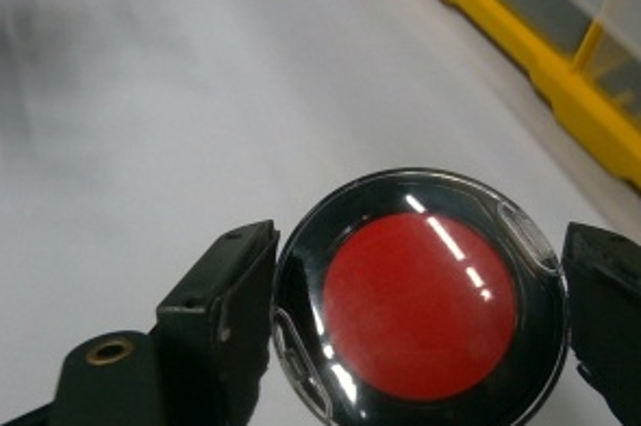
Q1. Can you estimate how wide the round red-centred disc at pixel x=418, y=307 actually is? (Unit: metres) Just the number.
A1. 0.03

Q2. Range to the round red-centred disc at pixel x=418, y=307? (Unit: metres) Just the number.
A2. 0.08

